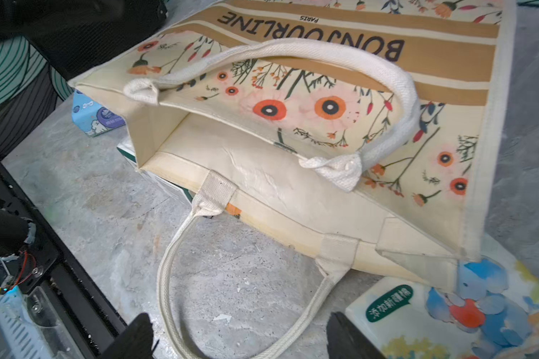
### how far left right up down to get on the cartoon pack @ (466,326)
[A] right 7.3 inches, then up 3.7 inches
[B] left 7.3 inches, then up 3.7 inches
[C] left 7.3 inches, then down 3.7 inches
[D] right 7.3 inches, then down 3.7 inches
D

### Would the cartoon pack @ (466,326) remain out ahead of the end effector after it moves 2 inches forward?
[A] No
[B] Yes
B

